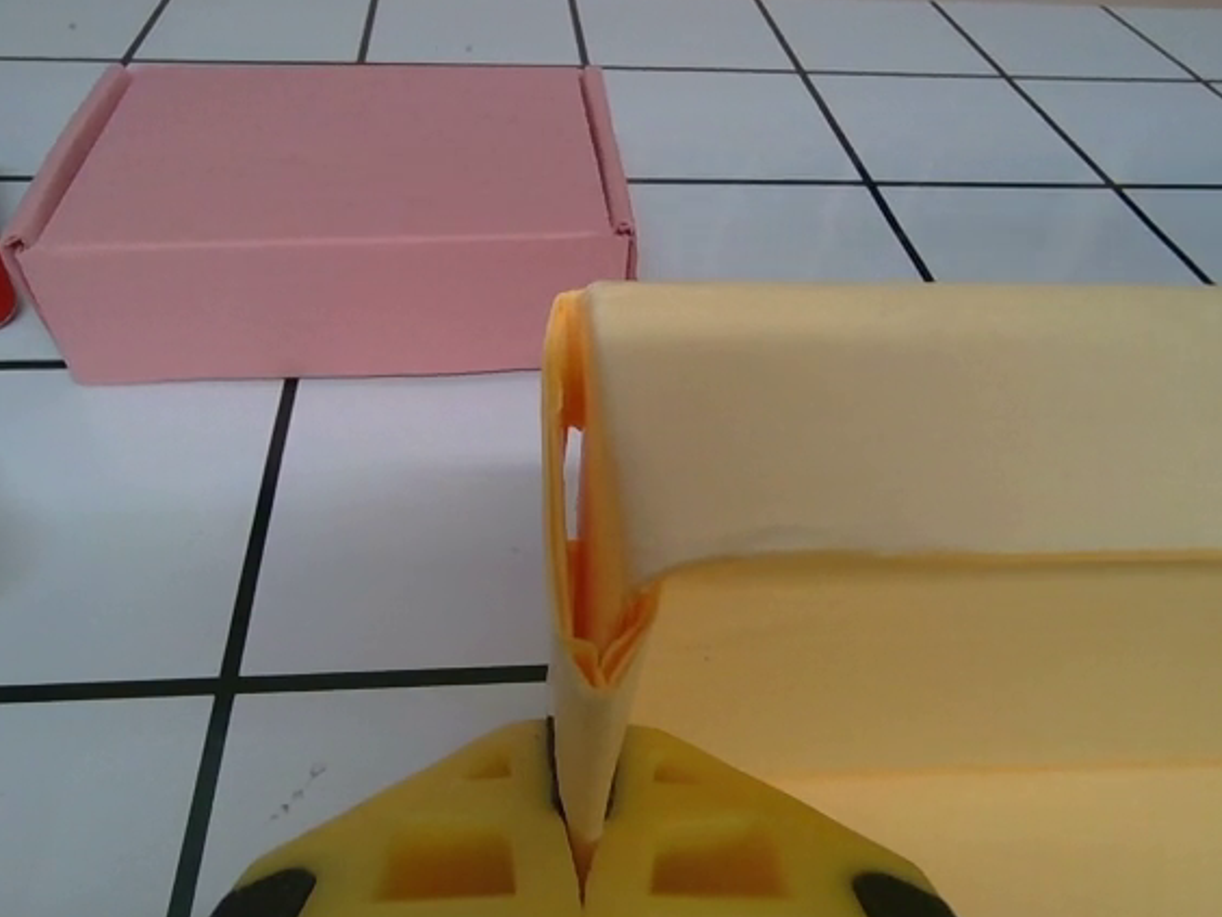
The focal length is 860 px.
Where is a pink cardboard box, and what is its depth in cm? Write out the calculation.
Location: (222, 220)
Edges: (9, 227), (628, 210)
Size in pixels = √((628 − 9)² + (227 − 210)²) = 619 px
Actual size ≈ 15.2 cm
Distance = focal length × actual size ÷ size in pixels = 860 × 15.2 ÷ 619 = 21.1 cm
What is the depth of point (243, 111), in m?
0.25
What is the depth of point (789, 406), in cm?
7.4
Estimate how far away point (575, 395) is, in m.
0.09
